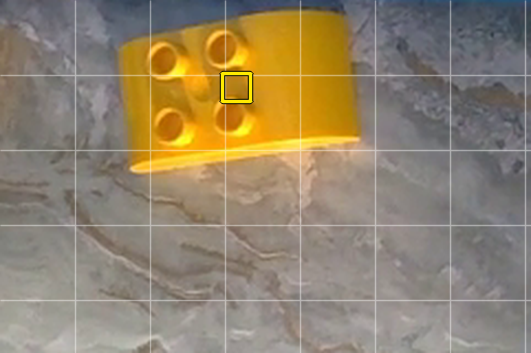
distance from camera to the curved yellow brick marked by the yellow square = 21 cm
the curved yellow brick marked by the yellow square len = 6 cm
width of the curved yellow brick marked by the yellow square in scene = 3 cm
